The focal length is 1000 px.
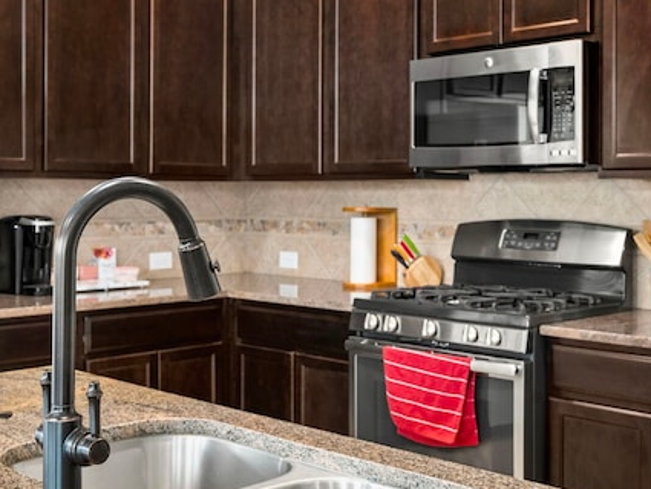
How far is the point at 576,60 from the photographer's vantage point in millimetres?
3229

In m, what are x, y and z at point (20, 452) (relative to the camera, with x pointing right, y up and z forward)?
(-0.50, -0.34, 1.64)

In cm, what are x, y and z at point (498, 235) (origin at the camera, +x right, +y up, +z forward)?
(67, 4, 387)

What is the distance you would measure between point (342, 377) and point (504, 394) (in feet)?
2.88

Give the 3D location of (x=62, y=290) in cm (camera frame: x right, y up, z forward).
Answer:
(-32, -6, 123)

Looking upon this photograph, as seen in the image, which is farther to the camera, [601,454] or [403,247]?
[403,247]

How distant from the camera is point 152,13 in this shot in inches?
168

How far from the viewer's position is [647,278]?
3496 mm

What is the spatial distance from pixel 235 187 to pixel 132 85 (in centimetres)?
100

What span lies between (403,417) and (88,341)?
1.26 m

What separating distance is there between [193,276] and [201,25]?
11.1 ft

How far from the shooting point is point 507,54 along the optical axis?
343cm

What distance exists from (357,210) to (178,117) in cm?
90

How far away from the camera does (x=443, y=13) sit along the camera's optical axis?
146 inches

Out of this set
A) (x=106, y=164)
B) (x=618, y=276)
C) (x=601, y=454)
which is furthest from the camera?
(x=106, y=164)

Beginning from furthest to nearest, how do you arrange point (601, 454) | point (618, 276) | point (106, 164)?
point (106, 164) > point (618, 276) > point (601, 454)

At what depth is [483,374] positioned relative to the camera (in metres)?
3.10

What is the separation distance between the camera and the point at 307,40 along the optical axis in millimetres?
4252

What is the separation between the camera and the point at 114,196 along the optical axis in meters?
1.23

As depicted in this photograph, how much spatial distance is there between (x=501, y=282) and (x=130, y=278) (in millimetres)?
1596

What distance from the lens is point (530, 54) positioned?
11.0ft

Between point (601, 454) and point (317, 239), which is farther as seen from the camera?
point (317, 239)
